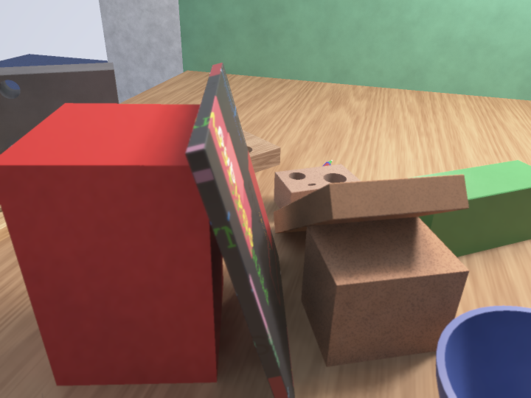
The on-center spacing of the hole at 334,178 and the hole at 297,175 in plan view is 43 mm.
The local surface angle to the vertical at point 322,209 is 0°.
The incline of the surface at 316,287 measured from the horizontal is 90°.
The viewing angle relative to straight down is 61°.
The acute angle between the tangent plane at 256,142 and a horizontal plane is 0°.
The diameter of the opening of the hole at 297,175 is 20 mm.
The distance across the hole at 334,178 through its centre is 27 mm.
